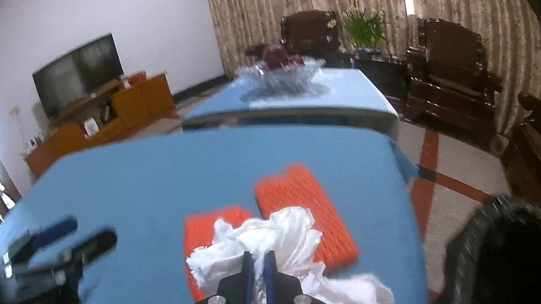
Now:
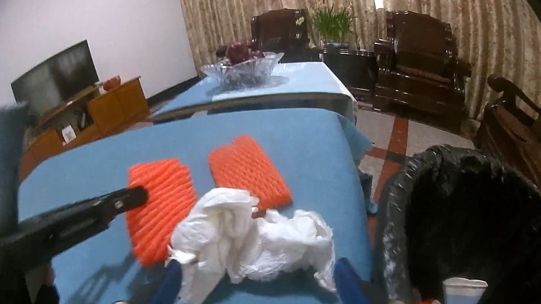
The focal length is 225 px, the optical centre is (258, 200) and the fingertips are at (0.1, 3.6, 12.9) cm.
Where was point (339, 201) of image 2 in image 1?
[403, 260]
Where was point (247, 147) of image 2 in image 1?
[302, 181]
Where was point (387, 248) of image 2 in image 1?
out of view
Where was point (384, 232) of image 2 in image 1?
out of view
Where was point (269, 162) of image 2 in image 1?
[329, 204]
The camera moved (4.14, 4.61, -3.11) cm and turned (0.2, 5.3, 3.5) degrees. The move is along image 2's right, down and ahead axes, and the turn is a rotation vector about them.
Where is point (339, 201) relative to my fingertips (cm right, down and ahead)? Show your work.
Match in image 1: (403, 260)
Lens distortion: too large to triangulate
Estimated depth: about 21.2 cm
Right of the camera: about 8.0 cm
Down from the camera: about 0.1 cm
From the fingertips = (right, down, depth) - fingertips = (8.0, 0.1, 21.2) - (0.1, 3.6, 12.9) = (7.9, -3.5, 8.3) cm
Between the fingers? no
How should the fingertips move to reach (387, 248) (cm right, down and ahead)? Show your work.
Match in image 1: out of view, so can't triangulate
Estimated depth: about 13.0 cm
Right of the camera: about 8.7 cm
Down from the camera: about 3.2 cm
From the fingertips = (right, down, depth) - fingertips = (8.7, 3.2, 13.0) - (0.1, 3.6, 12.9) = (8.6, -0.4, 0.1) cm
Between the fingers? no
